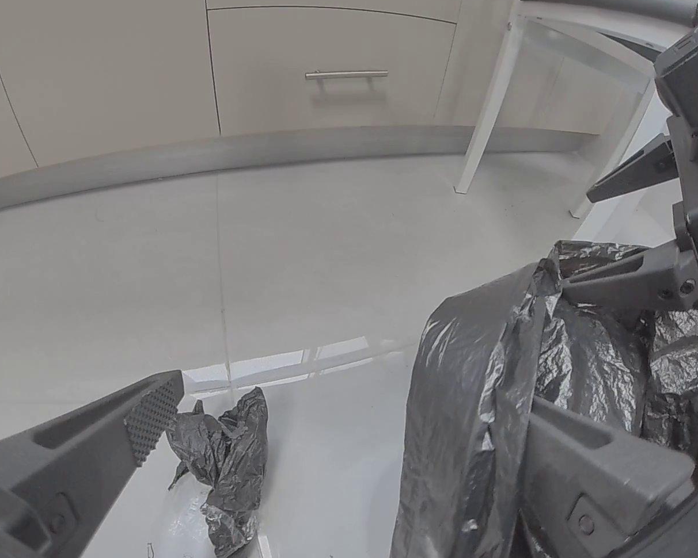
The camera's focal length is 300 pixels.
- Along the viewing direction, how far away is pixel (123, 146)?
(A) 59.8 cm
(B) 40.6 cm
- B
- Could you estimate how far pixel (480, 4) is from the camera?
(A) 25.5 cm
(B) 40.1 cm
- B
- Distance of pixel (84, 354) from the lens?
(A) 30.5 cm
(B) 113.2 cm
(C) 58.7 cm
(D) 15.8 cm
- A
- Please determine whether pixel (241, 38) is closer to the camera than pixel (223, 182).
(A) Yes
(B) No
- A
